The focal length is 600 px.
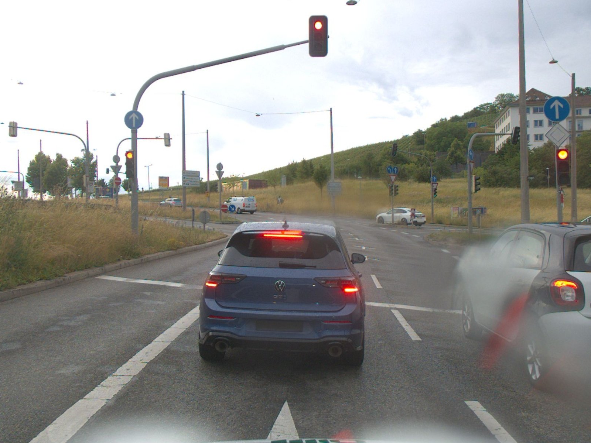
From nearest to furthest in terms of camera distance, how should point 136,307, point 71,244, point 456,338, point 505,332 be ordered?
point 505,332 < point 456,338 < point 136,307 < point 71,244

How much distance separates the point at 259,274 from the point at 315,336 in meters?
0.78

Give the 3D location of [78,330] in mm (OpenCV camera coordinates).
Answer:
(-2830, 1347, 7732)

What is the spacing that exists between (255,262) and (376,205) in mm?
70802

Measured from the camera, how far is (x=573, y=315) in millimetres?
5366

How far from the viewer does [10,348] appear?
6.62m

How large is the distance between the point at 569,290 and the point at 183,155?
55.9m

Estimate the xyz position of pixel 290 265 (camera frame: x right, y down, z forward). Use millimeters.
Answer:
(-52, 405, 5782)

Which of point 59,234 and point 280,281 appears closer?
point 280,281

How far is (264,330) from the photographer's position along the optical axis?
224 inches

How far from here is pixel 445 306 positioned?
11064 mm

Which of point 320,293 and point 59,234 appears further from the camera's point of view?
point 59,234

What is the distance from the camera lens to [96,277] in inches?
524

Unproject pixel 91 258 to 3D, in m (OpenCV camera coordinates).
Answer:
(-4.79, 0.83, 13.96)

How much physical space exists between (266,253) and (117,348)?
2.18 m

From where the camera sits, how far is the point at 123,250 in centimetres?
1690

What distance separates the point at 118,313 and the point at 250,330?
3.93m

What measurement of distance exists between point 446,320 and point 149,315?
4.60m

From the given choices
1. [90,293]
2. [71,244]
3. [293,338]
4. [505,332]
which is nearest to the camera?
[293,338]

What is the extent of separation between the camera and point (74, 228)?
14.2 m

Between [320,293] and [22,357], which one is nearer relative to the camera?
[320,293]

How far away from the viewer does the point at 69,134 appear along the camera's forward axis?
42423 mm

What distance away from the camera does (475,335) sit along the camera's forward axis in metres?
8.00
